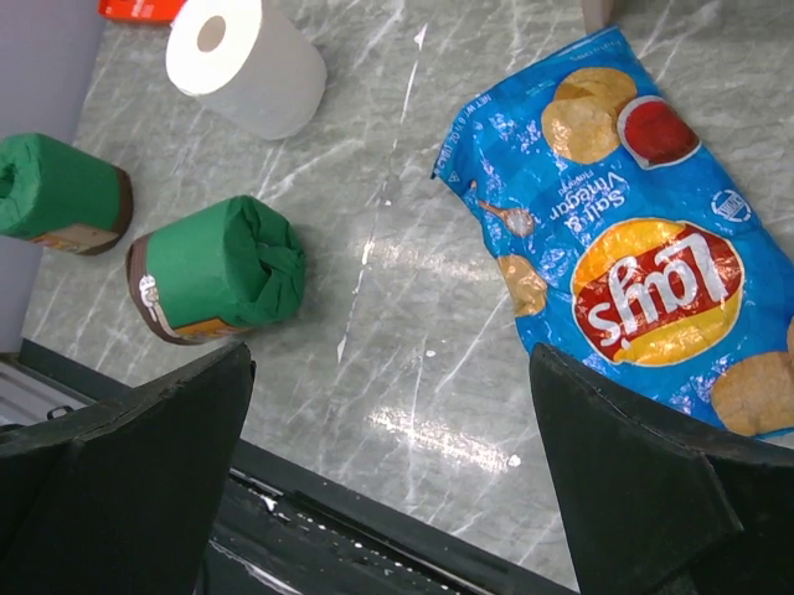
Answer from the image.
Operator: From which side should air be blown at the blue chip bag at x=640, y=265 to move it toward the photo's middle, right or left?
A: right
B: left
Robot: A
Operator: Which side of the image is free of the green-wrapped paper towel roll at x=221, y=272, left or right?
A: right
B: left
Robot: A
